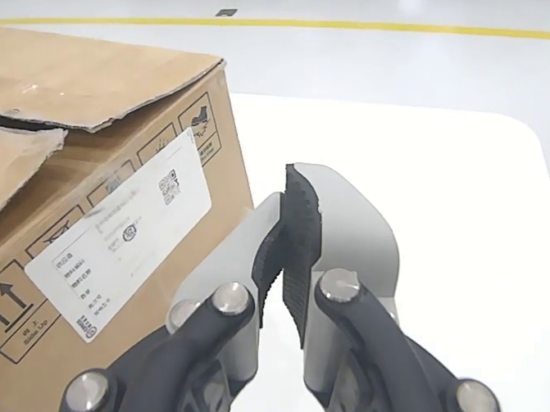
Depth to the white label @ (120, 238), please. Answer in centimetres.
22.9
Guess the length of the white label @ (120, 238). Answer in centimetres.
12.0
